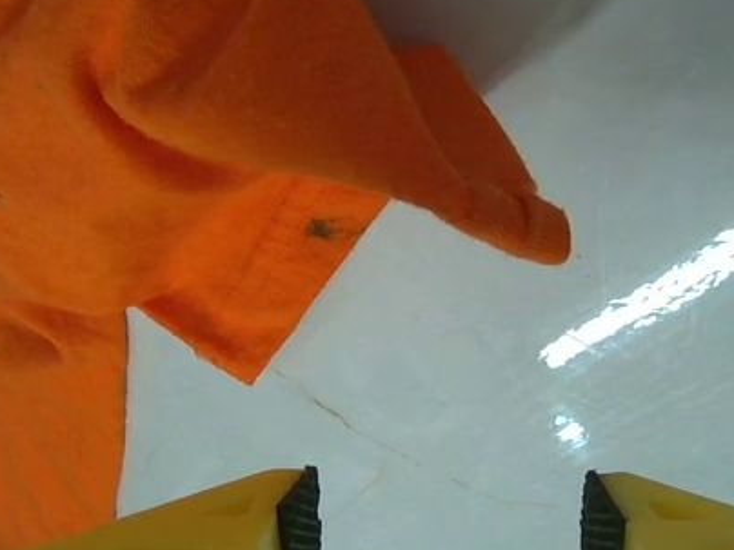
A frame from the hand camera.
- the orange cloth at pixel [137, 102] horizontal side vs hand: left
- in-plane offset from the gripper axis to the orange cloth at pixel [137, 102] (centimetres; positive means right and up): -5, 4
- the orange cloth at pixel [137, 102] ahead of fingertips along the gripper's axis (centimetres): 5
